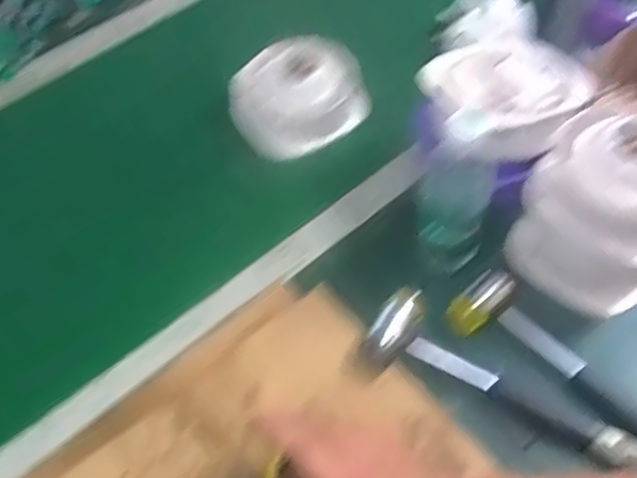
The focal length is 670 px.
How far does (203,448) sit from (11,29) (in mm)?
610

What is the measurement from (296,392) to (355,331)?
0.082 m

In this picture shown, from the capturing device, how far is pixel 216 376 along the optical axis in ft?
2.029

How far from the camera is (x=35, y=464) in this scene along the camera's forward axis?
58.4 centimetres

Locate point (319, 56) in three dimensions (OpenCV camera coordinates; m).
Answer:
(0.001, -0.212, 0.781)

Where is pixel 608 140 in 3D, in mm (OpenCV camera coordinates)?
(249, -85, 581)

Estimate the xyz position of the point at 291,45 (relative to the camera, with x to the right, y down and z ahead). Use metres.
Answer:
(-0.031, -0.227, 0.789)

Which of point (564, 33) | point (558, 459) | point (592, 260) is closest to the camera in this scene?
point (558, 459)

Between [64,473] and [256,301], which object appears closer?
[64,473]

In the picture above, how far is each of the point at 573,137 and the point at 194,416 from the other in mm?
418

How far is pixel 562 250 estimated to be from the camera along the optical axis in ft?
2.076

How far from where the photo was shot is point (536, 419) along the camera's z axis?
579mm

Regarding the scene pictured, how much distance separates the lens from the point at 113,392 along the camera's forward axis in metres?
0.621

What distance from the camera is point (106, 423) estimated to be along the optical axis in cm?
60.4

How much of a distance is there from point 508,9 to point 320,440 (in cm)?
64.9

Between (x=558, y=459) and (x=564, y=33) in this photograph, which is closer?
(x=558, y=459)

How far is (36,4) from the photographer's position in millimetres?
881

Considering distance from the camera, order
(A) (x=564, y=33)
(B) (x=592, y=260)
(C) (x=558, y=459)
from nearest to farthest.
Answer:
(C) (x=558, y=459) → (B) (x=592, y=260) → (A) (x=564, y=33)

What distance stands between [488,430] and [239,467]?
215 millimetres

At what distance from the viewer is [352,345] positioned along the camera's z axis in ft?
2.074

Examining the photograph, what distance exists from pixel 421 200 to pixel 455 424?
202mm

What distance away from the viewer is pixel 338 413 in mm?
587

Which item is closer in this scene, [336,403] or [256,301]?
[336,403]
